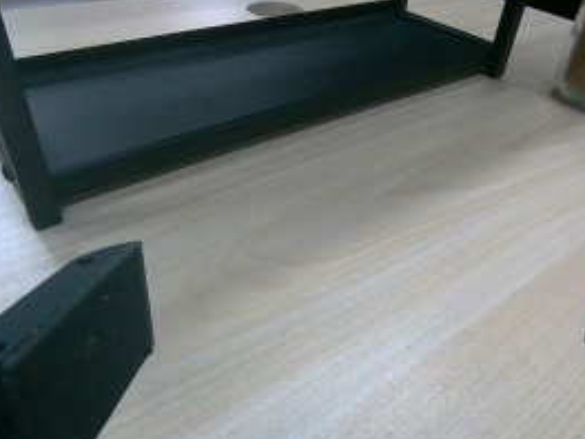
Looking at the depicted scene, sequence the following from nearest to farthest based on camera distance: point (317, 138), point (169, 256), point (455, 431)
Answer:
point (455, 431), point (169, 256), point (317, 138)

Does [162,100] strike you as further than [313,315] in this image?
Yes

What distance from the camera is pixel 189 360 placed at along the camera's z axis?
0.501 feet

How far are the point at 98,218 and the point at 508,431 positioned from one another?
6.62 inches

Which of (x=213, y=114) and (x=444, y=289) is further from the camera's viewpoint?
(x=213, y=114)

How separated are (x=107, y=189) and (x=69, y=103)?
0.255ft

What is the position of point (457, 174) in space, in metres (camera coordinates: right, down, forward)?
(0.084, -0.023, 0.238)

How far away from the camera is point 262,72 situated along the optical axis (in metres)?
0.310

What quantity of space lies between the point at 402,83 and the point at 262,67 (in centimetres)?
9.0

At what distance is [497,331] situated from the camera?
163 millimetres

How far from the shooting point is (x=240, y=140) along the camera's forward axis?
0.248 metres

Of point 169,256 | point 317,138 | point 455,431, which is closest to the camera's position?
point 455,431

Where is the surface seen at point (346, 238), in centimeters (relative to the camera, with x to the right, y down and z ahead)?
(2.3, 0.8, 19.7)

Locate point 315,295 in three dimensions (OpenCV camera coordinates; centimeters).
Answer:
(0.9, 2.8, 17.4)

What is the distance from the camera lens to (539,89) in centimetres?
32.5

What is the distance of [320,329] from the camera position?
16.2cm

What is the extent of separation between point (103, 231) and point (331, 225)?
91mm

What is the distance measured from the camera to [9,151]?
178 mm

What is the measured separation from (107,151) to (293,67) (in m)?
0.139

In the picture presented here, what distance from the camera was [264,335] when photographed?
160mm

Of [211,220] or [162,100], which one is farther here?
[162,100]

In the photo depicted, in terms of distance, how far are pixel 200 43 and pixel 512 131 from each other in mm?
216

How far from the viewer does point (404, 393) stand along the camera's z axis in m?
0.144
